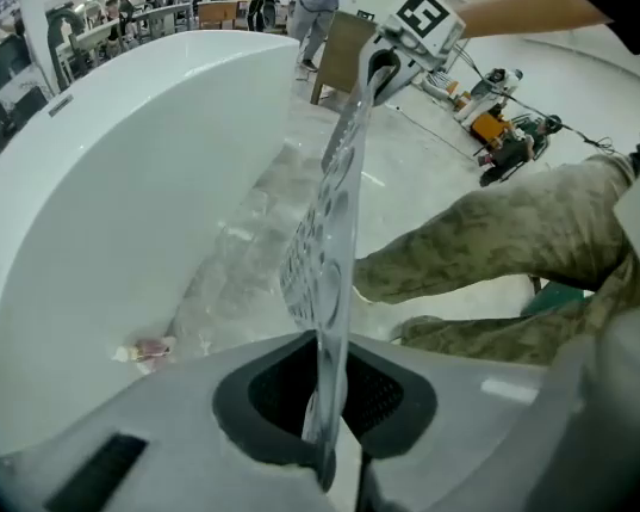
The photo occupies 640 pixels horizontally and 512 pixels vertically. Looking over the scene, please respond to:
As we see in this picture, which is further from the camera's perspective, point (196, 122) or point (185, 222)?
point (185, 222)

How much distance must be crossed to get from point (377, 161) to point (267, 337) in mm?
1221

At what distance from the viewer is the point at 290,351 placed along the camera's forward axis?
83 millimetres

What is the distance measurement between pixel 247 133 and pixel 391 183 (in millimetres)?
912

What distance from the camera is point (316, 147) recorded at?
1.003 meters

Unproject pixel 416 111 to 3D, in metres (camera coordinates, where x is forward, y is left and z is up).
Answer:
(1.787, -1.282, 1.887)

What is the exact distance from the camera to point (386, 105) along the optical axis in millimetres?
1588

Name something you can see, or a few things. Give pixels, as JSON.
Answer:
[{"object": "mat", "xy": [324, 242]}]

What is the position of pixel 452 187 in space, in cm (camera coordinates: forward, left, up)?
(129.3, -115.3, 57.7)

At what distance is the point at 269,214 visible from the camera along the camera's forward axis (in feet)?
2.562

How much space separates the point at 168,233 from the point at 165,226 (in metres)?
0.031

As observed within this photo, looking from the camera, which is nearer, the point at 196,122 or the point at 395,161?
the point at 196,122

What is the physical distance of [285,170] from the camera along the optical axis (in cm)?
88.7

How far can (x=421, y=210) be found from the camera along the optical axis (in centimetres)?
106.0

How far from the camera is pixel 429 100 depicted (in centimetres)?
227.3

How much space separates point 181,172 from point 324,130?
1.067 meters

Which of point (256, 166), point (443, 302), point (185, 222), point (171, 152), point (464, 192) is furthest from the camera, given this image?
point (464, 192)

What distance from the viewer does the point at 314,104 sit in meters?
1.202
